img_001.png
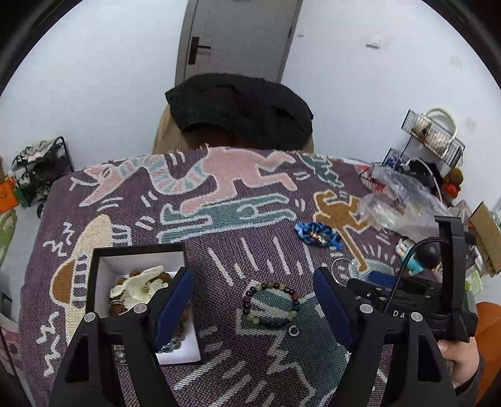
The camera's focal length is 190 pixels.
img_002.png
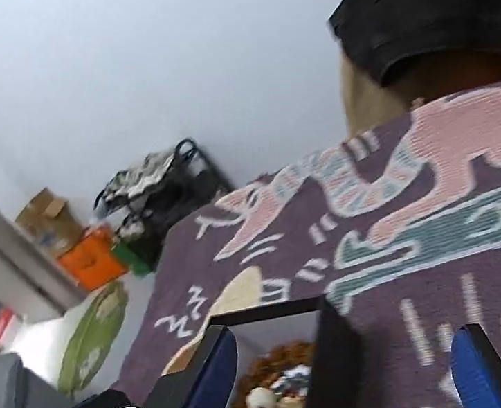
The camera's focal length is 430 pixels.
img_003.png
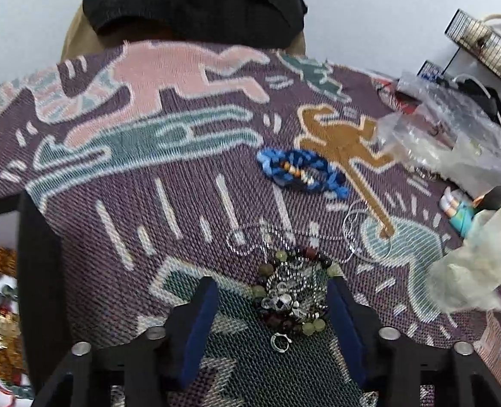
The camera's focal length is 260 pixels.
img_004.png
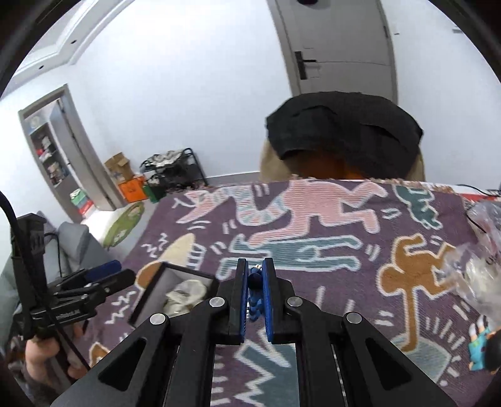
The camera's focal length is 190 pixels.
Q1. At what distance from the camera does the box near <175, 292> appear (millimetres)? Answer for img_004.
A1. 250

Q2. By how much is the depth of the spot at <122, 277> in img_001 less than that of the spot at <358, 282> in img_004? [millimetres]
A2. 48

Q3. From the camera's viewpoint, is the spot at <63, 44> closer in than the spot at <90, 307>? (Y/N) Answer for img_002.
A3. Y.

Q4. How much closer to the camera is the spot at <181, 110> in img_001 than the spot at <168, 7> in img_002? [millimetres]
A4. 1182

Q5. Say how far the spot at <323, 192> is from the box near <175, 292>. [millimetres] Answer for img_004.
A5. 316

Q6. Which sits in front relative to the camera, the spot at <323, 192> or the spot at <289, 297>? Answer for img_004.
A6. spot at <289, 297>

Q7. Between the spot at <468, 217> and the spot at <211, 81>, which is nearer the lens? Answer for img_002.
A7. spot at <468, 217>

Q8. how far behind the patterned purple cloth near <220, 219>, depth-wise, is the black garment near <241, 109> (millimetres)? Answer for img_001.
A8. 231

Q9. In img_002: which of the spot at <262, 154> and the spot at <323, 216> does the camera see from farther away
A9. spot at <262, 154>

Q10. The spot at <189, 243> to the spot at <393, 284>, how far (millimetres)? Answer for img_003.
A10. 164

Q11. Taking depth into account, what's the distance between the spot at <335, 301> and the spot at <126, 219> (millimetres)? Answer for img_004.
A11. 2483

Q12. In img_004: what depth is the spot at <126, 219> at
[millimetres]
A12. 2044

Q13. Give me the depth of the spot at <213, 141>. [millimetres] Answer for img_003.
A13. 233

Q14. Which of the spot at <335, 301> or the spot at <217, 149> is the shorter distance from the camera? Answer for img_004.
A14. spot at <335, 301>

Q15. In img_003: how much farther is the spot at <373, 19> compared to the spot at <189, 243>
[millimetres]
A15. 570

